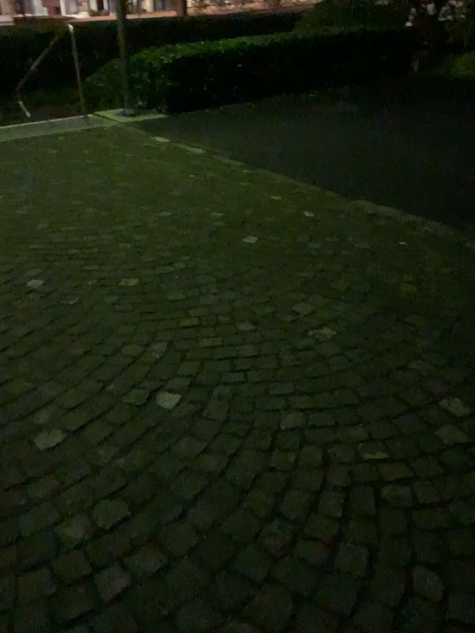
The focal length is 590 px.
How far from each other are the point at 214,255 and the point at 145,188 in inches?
54.1

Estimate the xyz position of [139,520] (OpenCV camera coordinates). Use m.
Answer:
(-0.27, 0.57, 1.65)

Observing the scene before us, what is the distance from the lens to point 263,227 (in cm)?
358

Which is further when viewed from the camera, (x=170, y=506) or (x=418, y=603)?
(x=170, y=506)

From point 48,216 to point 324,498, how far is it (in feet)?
9.43

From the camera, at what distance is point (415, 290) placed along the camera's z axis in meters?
2.81

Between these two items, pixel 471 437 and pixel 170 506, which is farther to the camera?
pixel 471 437

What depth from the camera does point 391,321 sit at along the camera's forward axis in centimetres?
256

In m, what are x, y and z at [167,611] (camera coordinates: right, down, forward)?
(-0.17, 0.70, 1.41)

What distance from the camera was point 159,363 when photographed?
91.7 inches

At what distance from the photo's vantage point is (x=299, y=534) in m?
1.59

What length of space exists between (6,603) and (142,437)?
0.64m

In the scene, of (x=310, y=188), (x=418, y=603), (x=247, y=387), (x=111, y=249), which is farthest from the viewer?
(x=310, y=188)

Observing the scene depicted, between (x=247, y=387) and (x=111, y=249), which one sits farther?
(x=111, y=249)

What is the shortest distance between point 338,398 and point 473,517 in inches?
24.2

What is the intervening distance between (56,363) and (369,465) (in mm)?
1276

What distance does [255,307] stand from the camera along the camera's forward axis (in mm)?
2694

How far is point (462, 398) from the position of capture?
2.06 metres

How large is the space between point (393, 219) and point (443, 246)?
475 millimetres

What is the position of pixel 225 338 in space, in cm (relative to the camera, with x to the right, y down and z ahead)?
(-5, 9, 247)

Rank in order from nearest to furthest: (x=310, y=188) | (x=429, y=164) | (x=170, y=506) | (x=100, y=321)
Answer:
(x=170, y=506) → (x=100, y=321) → (x=310, y=188) → (x=429, y=164)

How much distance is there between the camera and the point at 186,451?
1883 mm

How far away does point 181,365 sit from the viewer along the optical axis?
2.30 metres
